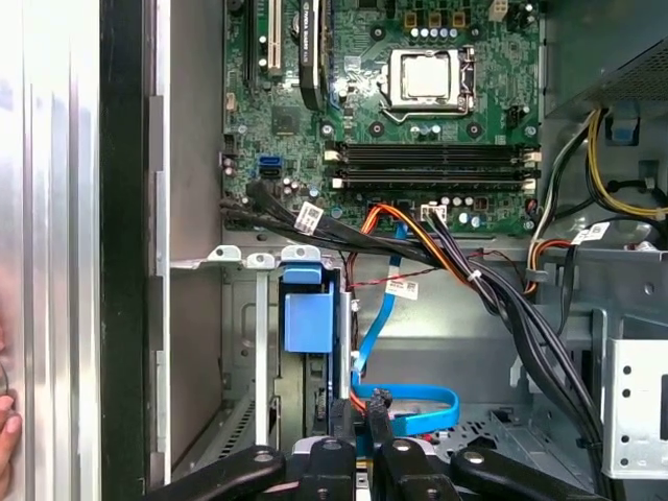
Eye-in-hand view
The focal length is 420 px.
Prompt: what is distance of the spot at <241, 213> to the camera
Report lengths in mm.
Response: Close to 280 millimetres.

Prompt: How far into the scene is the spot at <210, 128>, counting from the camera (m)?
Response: Its depth is about 0.296 metres.

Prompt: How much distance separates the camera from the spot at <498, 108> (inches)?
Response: It's about 12.5 inches away.

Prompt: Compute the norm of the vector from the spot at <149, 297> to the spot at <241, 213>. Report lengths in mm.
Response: Roughly 118 millimetres in a straight line.

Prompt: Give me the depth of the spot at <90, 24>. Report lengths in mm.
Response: 342 millimetres from the camera.

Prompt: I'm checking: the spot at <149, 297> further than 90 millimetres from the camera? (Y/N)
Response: Y.

